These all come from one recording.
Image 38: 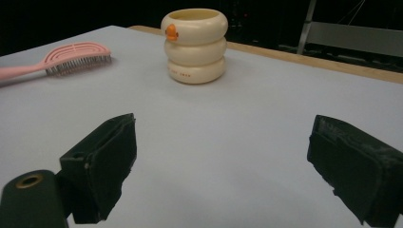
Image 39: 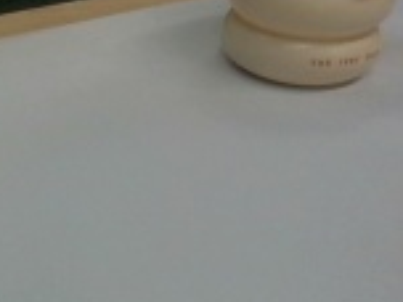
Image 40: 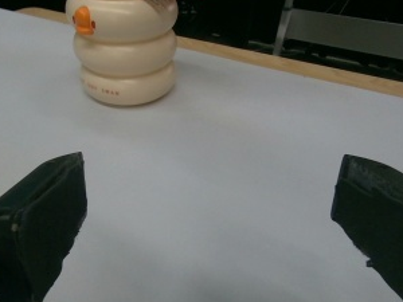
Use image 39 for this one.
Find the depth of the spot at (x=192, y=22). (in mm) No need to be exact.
473 mm

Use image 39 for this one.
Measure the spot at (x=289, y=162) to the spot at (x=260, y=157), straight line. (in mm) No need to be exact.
15 mm

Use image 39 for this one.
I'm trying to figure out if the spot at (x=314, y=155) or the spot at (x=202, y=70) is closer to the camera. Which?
the spot at (x=314, y=155)

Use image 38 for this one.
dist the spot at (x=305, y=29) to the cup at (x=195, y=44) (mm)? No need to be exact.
1491 mm

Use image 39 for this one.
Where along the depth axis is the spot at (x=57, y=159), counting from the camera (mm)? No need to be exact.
298 mm

